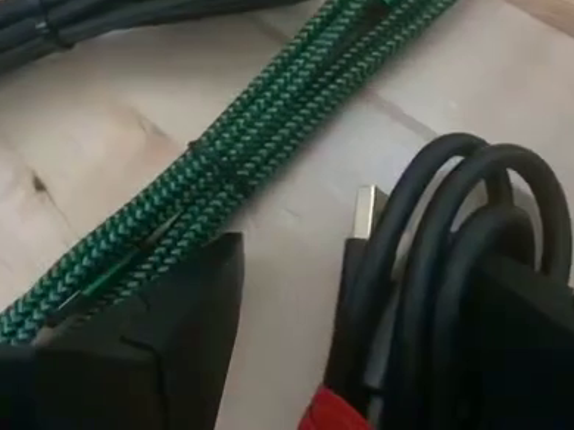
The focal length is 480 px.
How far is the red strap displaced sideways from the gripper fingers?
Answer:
5 mm left
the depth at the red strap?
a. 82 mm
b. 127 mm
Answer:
a. 82 mm
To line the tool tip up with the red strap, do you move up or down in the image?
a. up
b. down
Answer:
b. down
